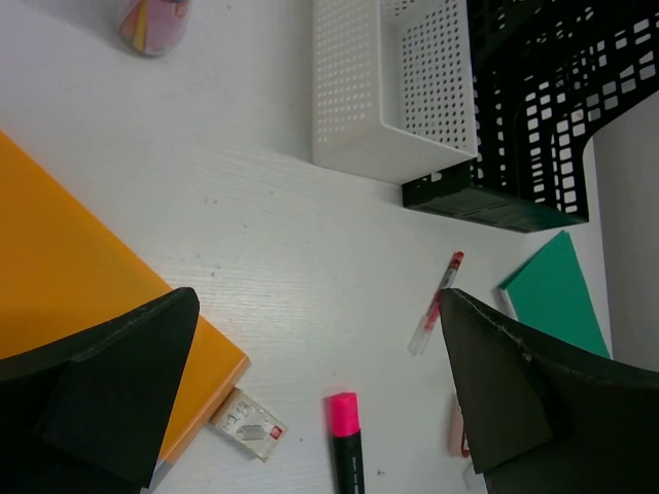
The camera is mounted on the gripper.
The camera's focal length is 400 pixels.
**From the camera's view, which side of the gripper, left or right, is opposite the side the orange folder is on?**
right

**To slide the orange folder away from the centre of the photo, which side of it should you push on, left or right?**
right

